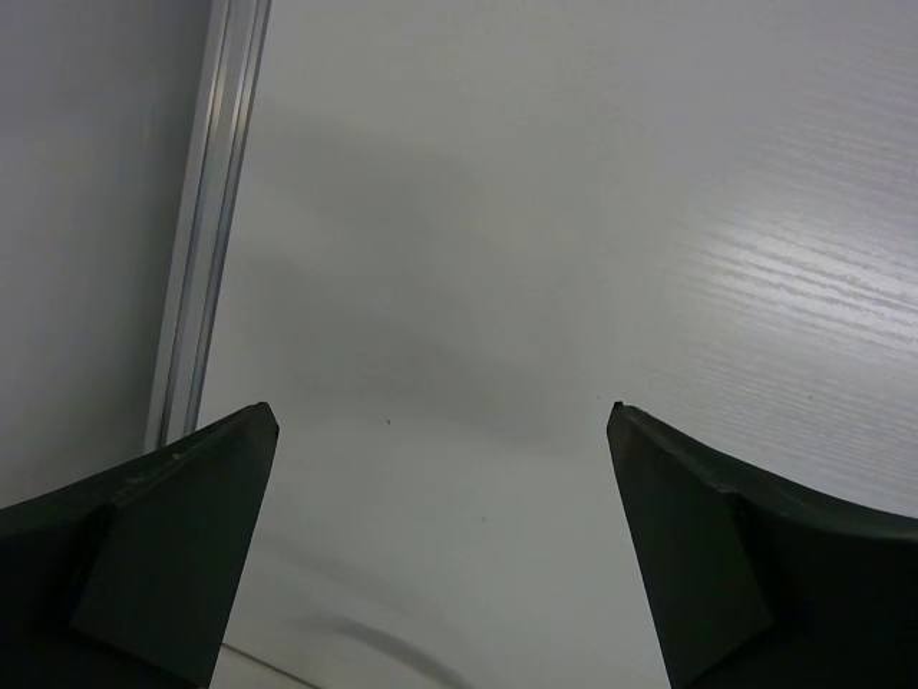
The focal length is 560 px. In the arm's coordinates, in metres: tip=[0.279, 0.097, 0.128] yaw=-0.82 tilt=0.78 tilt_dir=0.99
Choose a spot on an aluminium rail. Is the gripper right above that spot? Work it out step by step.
Aluminium rail: pixel (215, 216)
Spot straight below the gripper: (509, 354)
Gap right in the picture ~ -0.161 m
Gap up in the picture ~ 0.072 m
Picture right, in the arm's axes = (cos(yaw), sin(yaw)) = (cos(-0.82), sin(-0.82)) = (0.682, -0.731)
Picture up, in the arm's axes = (-sin(yaw), cos(yaw)) = (0.731, 0.682)
Move = gap right * picture right + gap up * picture up = -0.161 * (0.682, -0.731) + 0.072 * (0.731, 0.682) = (-0.057, 0.167) m
Target = tip + move = (0.279, 0.097) + (-0.057, 0.167) = (0.222, 0.264) m
Distance to move = sqrt((-0.057)**2 + 0.167**2) = 0.176 m
Lined up (within 0.02 m)? 0.176 >= 0.02, so no
